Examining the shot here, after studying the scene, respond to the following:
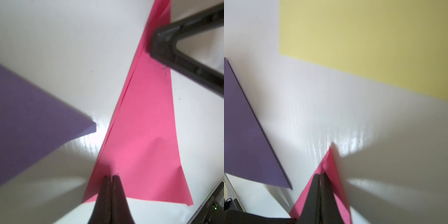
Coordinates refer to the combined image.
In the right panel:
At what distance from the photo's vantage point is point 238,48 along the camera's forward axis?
120 millimetres

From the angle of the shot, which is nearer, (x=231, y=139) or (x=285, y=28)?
(x=285, y=28)

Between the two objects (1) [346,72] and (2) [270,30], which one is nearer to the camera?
(1) [346,72]

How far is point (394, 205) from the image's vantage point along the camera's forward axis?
68 millimetres

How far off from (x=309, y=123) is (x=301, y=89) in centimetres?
2.3

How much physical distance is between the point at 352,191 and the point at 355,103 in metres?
0.053

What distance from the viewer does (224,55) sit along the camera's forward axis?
0.154m

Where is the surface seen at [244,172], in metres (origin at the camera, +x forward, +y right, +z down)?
(0.131, -0.105, 0.065)

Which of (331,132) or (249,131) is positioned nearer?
(331,132)

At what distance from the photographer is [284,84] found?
89mm

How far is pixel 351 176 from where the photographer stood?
0.256 feet

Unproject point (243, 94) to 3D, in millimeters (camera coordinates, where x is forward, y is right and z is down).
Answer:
(149, -122, -21)

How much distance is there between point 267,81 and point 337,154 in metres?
0.081

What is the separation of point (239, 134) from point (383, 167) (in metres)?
0.161

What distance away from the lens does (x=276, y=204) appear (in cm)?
17.0

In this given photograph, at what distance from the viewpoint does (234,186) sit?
1.374ft

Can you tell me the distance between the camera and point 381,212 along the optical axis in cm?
7.3
